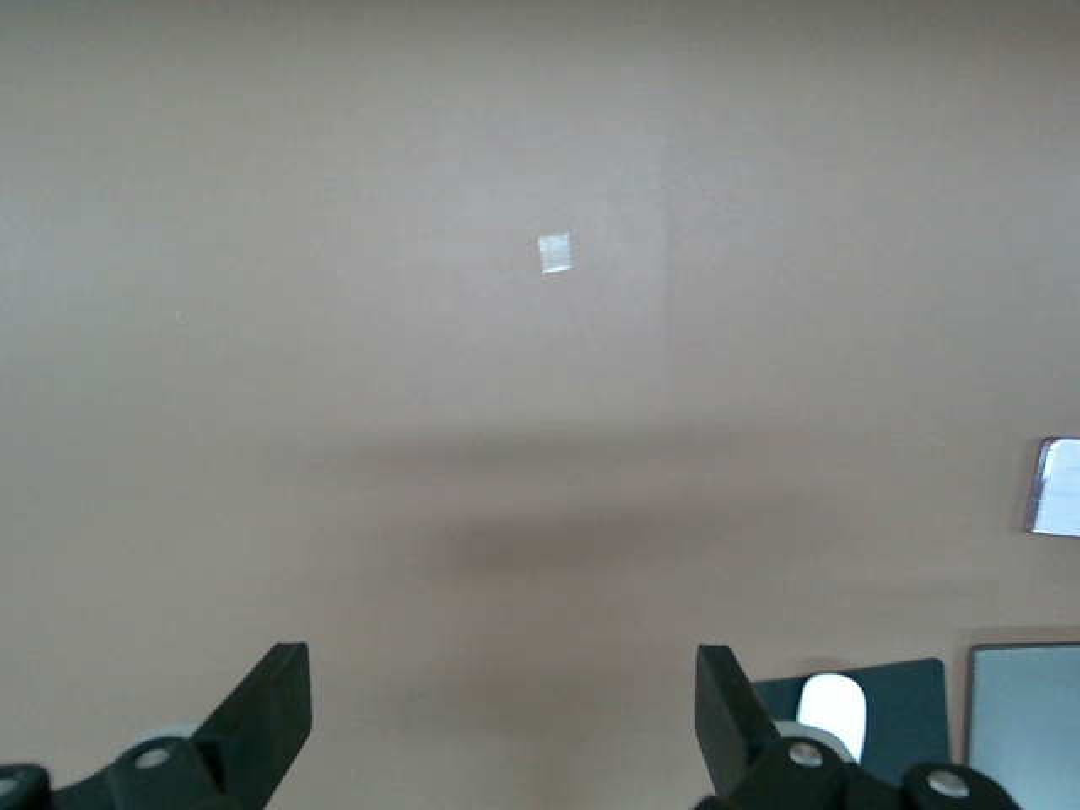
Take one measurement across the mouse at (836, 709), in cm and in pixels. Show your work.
True span ~ 6.7 cm
Edges: (804, 685), (865, 730)
Span in pixels = sqrt((865 - 804)**2 + (730 - 685)**2) = 76 px
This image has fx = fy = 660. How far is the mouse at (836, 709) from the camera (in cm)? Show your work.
Distance = focal length * true span / span in pixels = 660 * 6.7 / 76 = 58.2 cm
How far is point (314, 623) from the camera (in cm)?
59.5
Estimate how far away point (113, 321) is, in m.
0.558
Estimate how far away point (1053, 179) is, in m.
0.528
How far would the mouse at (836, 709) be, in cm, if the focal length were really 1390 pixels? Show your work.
Distance = focal length * true span / span in pixels = 1390 * 6.7 / 76 = 122.5 cm
